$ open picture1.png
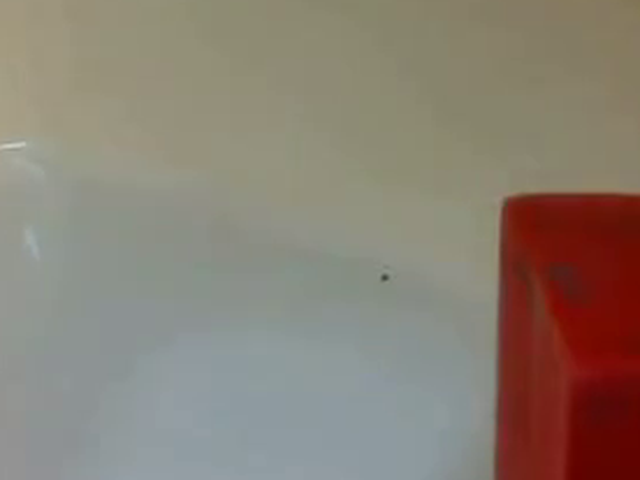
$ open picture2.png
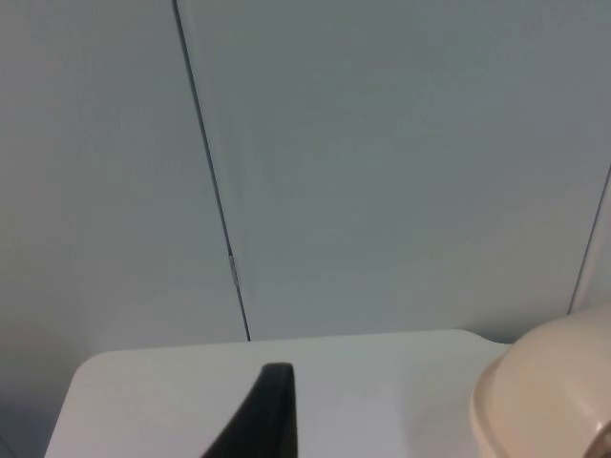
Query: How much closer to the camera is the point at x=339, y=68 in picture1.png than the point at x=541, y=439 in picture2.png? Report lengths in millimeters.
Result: 88 millimeters
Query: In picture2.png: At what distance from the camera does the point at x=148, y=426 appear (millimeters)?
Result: 657 millimeters
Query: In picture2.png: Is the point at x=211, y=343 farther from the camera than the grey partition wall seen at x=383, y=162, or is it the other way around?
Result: The point at x=211, y=343
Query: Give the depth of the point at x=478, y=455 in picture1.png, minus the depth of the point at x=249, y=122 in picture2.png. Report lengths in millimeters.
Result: -209 millimeters
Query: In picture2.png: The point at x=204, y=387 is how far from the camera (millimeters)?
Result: 693 millimeters
